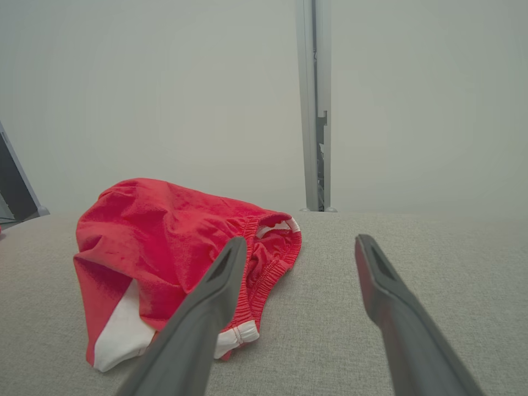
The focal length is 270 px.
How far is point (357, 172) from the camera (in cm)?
71.5
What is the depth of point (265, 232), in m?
0.329
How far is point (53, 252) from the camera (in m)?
0.381
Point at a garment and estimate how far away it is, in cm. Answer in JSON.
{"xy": [156, 229], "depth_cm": 24.2}
